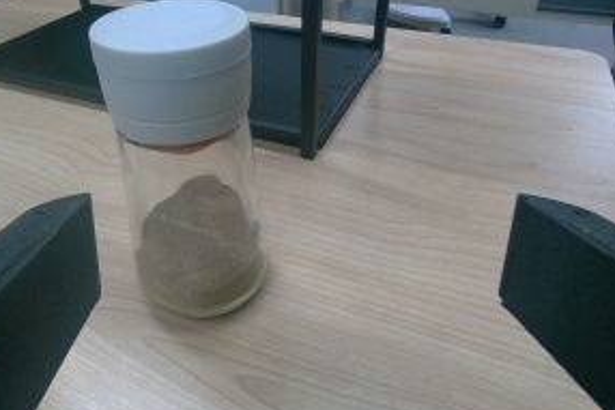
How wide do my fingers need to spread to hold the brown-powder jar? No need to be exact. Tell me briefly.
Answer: Best guess: 5 cm.
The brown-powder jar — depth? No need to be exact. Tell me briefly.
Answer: Approximately 17 cm.
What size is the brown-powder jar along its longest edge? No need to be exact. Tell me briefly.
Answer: Roughly 14 cm.
